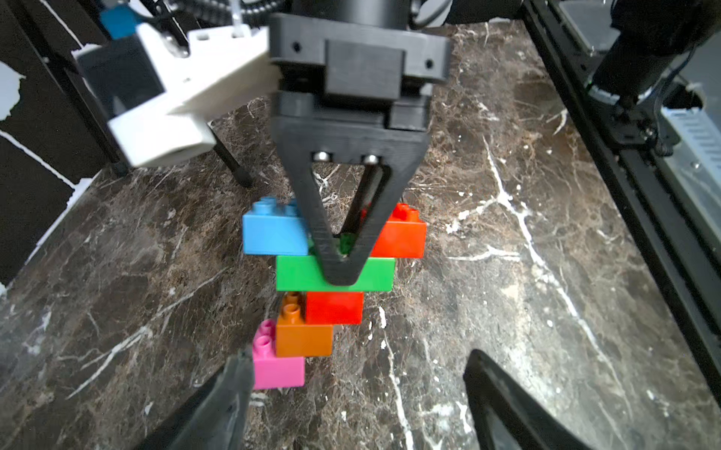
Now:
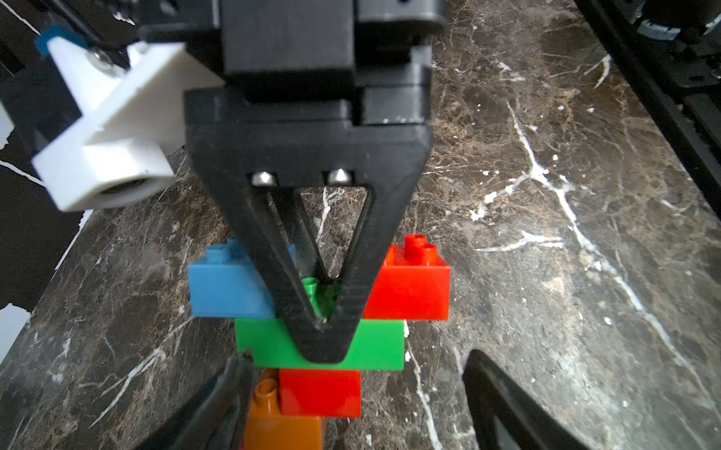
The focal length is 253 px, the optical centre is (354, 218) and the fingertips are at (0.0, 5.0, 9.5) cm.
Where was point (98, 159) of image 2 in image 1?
[174, 127]
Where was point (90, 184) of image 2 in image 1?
[168, 146]
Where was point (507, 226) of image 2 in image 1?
[475, 240]
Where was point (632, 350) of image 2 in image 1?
[567, 347]
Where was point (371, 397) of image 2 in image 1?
[348, 379]
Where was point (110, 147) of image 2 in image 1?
[181, 118]
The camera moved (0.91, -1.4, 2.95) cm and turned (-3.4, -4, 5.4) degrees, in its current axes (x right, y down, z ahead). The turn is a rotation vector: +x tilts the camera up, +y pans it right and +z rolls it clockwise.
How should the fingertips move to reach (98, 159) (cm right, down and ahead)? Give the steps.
In image 1: (174, 127)
Lens distortion: small
With the camera's turn undone = (174, 127) rotated by (3.4, 4, -5.4) degrees = (188, 131)
Parallax in x = 188 − 98 = 90 px
Pixels from centre = 188 − 354 = -166 px
Depth = (focal length × move right − pixels from centre × move ahead) / parallax = (253 × 0.91 − (-166) × 2.95) / 90 = (230.23 − (-489.7)) / 90 = 719.93 / 90 = 8.0 cm
Right of the camera = (x − centre x) × depth / focal length = (98 − 354) × 8.0 / 253 = -8.1 cm
Down from the camera = (y − centre y) × depth / focal length = (159 − 218) × 8.0 / 253 = -1.9 cm
From the fingertips = (right, down, depth) − fingertips = (-8.1, -1.9, 8.0) − (0.0, 5.0, 9.5) = (-8.1, -6.9, -1.5) cm
Would the fingertips close on that exact spot? no
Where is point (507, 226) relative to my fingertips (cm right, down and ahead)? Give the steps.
In image 1: (475, 240)
Lens distortion: small, but non-square pixels can throw off triangulation
Estimated depth ≈ 23.4 cm
Right of the camera = (x − centre x) × depth / focal length = (507 − 354) × 23.4 / 253 = 14.2 cm
Down from the camera = (y − centre y) × depth / focal length = (226 − 218) × 23.4 / 253 = 0.7 cm
From the fingertips = (right, down, depth) − fingertips = (14.2, 0.7, 23.4) − (0.0, 5.0, 9.5) = (14.2, -4.3, 13.9) cm
Would the fingertips close on that exact spot? no
